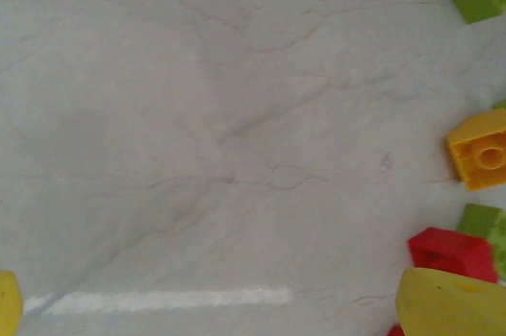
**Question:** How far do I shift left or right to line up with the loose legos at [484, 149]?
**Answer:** 14.8 cm to the right

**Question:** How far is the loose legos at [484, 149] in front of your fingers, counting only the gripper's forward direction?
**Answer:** 10.9 cm

